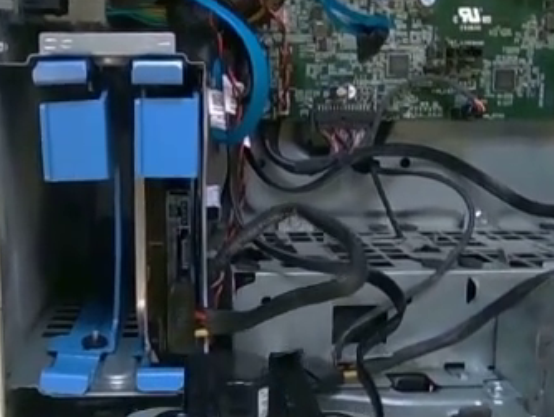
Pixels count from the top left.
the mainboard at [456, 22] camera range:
359 millimetres
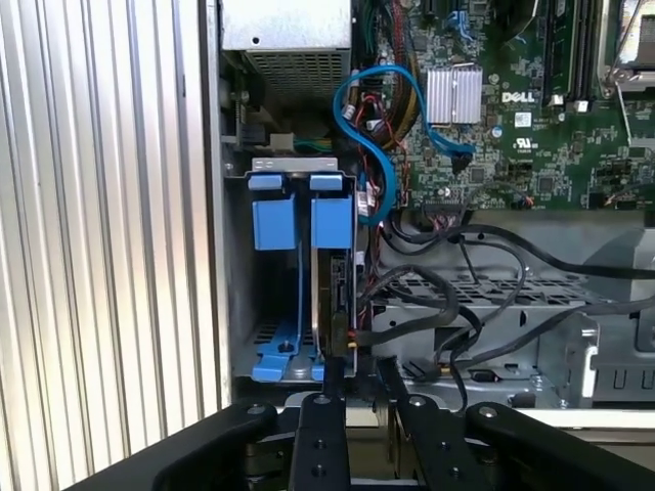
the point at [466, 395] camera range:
249 millimetres
